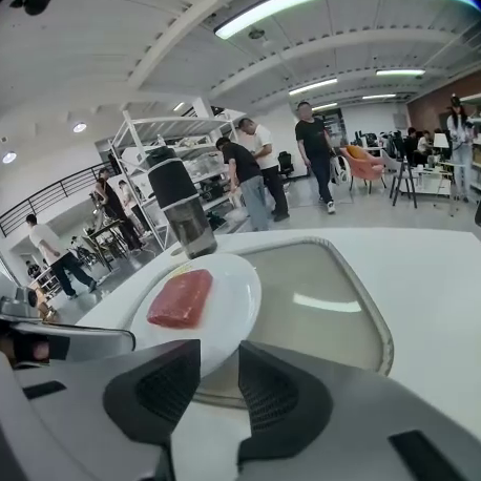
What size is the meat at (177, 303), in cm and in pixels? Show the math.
Real size ≈ 5.6 cm
Endpoints: (170, 327), (188, 272)
Size in pixels = √((188 − 170)² + (327 − 272)²) = 58 px
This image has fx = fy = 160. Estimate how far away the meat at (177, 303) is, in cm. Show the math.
Depth = focal length × real size ÷ size in pixels = 160 × 5.6 ÷ 58 = 15.4 cm
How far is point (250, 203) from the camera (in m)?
1.871
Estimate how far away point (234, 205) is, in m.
3.306
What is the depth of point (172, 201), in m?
0.302
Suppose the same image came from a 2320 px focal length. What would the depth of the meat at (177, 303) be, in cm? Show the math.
Depth = focal length × real size ÷ size in pixels = 2320 × 5.6 ÷ 58 = 224.0 cm
